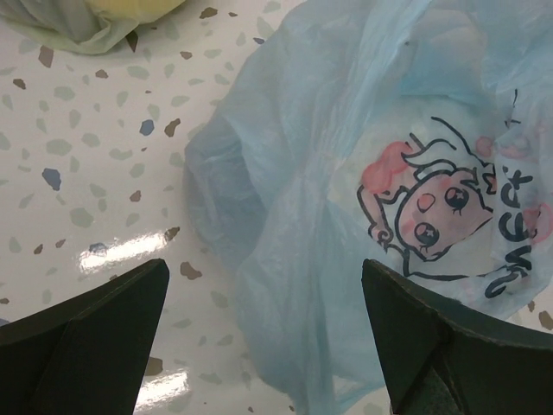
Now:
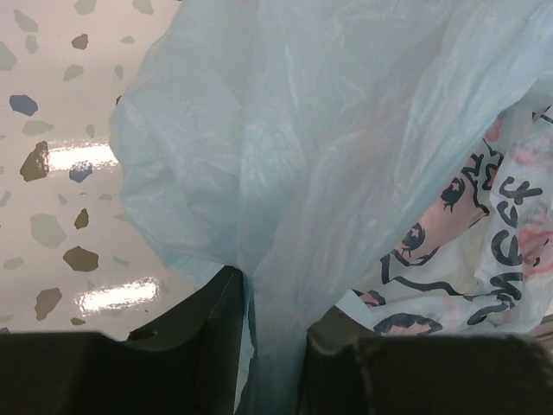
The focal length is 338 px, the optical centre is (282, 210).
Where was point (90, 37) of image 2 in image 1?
[142, 191]
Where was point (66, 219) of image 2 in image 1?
hidden
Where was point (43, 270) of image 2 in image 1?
hidden
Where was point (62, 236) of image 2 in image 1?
hidden
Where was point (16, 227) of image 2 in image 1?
hidden
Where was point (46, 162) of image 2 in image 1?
hidden
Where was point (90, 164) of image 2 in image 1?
hidden
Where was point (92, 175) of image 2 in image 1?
hidden
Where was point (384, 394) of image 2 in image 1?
on the gripper
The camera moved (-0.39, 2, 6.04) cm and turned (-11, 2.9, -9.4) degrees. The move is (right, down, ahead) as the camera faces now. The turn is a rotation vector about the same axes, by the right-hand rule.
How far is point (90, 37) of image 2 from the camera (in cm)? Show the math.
In image 1: (142, 191)
Lens distortion: small
Corrected for the turn = (142, 191) rotated by (11, -2.9, 9.4) degrees = (127, 98)
Disparity in y = 98 − 37 = 61 px
Pixels from centre = 98 − 210 = -112 px
Depth = (focal length × move down − pixels from centre × move ahead) / disparity = (338 × 2 − (-112) × 6.04) / 61 = (676 − (-676.48)) / 61 = 1352.48 / 61 = 22.2 cm
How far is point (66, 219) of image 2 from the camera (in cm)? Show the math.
In image 1: hidden, so can't triangulate
Depth by eye ≈ 21.3 cm
